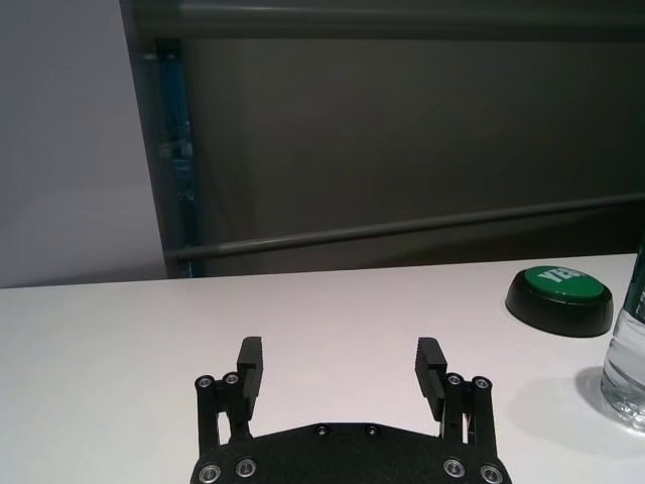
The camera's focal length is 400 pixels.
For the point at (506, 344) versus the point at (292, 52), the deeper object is the point at (292, 52).
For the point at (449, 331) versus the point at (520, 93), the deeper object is the point at (520, 93).
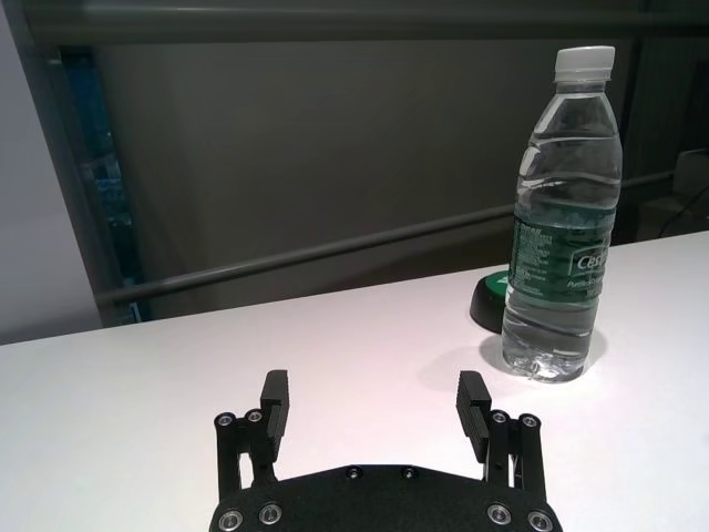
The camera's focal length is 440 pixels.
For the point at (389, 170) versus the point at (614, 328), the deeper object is the point at (389, 170).
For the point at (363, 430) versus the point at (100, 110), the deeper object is the point at (100, 110).
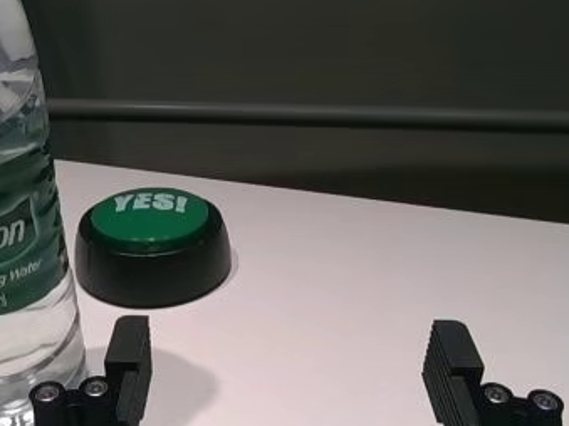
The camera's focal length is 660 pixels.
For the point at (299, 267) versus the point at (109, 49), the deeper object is the point at (109, 49).
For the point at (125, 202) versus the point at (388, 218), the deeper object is the point at (388, 218).
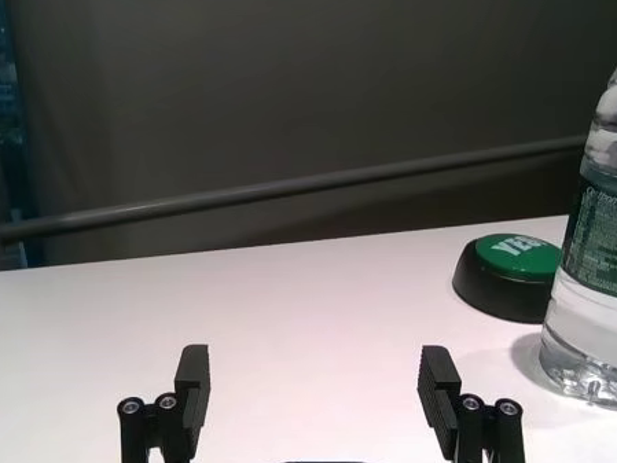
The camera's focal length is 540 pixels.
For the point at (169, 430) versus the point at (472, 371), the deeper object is the point at (472, 371).
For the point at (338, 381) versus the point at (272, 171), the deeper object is the point at (272, 171).
